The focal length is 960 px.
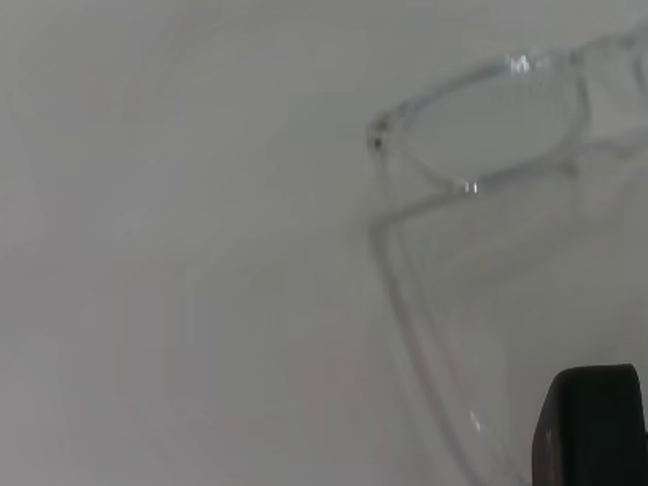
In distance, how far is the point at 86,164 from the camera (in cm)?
41.3

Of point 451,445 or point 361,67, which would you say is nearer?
point 451,445

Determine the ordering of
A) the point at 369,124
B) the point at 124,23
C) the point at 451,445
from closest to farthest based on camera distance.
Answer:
1. the point at 451,445
2. the point at 369,124
3. the point at 124,23

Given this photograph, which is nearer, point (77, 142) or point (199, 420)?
point (199, 420)

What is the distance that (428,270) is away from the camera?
1.068 feet

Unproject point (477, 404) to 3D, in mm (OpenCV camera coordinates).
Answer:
(48, 51, 299)

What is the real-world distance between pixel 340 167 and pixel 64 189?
12.5 cm

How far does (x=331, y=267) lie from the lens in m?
0.341

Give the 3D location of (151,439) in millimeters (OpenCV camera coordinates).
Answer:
(-60, 68, 339)

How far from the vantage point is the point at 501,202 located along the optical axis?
0.326 meters

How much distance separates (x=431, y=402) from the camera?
306 mm

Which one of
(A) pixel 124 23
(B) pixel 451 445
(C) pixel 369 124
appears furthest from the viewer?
(A) pixel 124 23

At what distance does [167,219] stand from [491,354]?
0.145 m

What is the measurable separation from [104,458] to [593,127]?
0.204 meters

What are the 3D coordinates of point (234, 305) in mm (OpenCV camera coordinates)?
(-32, 23, 351)

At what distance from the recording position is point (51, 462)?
0.351m

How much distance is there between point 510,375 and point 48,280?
193 mm

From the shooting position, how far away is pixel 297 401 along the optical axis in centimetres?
32.4

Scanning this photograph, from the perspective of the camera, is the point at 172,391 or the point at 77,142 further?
the point at 77,142

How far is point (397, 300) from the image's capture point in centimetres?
32.5

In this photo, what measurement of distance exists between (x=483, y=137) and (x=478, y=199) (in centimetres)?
2.5

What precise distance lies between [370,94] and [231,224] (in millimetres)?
72

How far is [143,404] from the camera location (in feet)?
1.138
